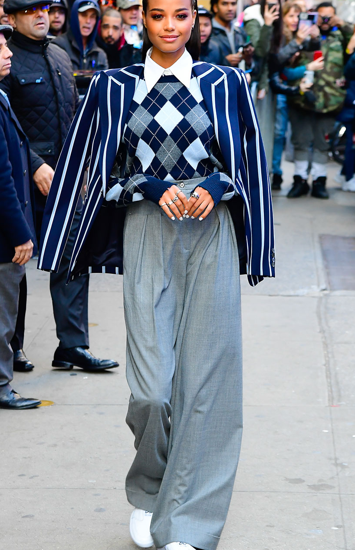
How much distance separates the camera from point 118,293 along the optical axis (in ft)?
22.2

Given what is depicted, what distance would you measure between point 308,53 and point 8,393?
6934 mm

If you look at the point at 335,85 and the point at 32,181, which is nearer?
the point at 32,181

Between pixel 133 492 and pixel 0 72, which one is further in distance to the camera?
pixel 0 72

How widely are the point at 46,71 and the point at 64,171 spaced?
2235mm

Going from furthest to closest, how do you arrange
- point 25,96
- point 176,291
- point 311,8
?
1. point 311,8
2. point 25,96
3. point 176,291

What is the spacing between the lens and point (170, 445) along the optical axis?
117 inches

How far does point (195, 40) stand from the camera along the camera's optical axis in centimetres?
302

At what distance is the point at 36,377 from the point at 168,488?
2.15 metres

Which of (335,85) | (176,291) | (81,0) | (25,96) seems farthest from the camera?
(335,85)

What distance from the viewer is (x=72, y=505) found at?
3429 millimetres

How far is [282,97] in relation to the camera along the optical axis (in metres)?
11.7

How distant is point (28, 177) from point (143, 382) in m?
2.07

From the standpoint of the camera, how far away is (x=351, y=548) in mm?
3107

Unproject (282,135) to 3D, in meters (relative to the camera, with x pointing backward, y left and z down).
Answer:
(-11.28, -1.36, -1.80)

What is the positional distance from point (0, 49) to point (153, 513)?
8.02ft

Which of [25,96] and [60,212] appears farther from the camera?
[25,96]

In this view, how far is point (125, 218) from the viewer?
3106mm

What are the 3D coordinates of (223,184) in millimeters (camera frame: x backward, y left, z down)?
(-2853, -151, -295)

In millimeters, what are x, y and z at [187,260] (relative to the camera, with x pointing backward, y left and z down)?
(-2956, -35, -48)

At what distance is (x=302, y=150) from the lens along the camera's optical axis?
411 inches

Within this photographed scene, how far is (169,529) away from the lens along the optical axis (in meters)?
2.95

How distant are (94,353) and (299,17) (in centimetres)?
639
